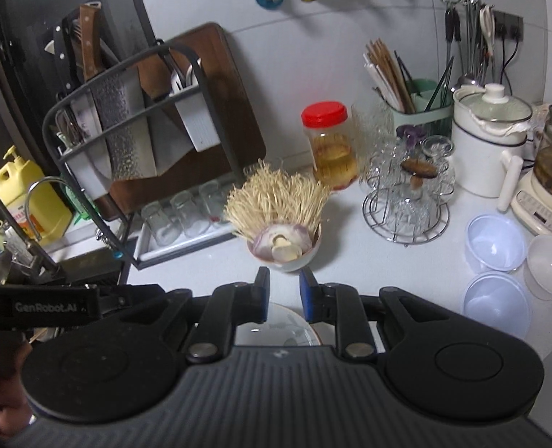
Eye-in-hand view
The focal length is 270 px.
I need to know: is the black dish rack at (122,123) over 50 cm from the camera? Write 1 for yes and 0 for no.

0

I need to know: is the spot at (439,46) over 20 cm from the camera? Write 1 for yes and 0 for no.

1

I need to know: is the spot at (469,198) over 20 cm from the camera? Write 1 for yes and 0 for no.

1

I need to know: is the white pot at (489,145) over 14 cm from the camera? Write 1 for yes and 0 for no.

1

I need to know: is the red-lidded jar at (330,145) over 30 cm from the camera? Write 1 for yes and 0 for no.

1

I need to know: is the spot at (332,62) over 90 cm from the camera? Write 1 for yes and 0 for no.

0

